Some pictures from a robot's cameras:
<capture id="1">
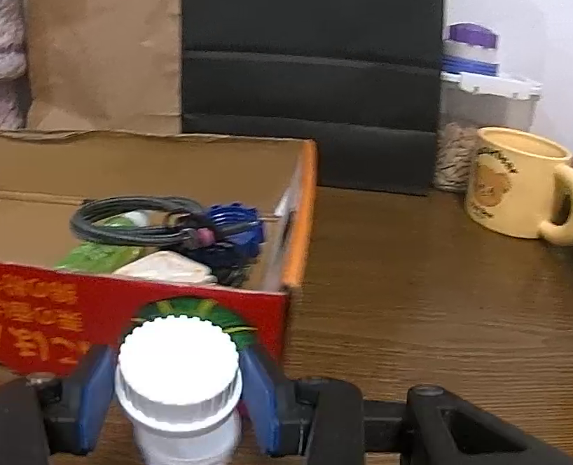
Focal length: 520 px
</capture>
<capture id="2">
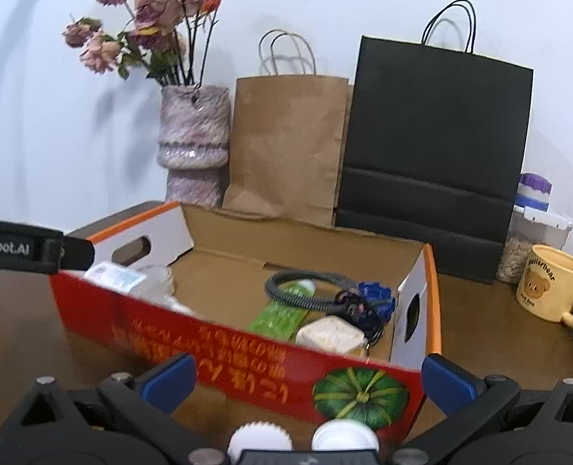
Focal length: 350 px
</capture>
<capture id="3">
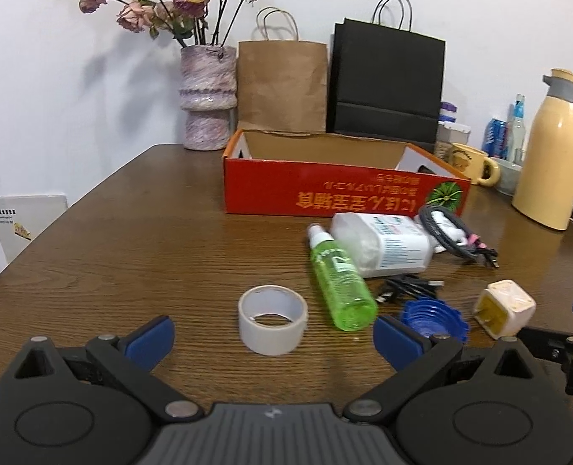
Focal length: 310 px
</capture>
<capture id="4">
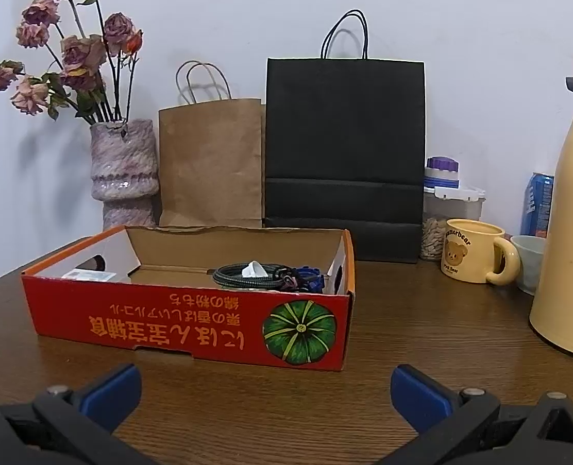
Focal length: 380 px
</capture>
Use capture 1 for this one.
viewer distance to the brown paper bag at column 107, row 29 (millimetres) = 517
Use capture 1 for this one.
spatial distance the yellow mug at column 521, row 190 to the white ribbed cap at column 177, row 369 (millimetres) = 374
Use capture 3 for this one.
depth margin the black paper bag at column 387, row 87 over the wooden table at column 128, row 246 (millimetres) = 321
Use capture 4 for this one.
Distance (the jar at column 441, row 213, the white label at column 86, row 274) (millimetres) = 516
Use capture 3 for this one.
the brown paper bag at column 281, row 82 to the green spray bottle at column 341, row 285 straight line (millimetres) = 572
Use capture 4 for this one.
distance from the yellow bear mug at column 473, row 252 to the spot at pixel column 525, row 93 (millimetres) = 383
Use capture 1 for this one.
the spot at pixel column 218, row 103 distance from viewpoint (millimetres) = 496
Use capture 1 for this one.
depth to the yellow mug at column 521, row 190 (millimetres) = 418
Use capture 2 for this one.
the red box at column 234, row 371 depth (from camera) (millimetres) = 212
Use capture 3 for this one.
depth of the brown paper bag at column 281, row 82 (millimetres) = 648
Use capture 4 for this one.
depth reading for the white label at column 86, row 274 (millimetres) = 334
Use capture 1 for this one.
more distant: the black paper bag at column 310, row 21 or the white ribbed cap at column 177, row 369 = black paper bag
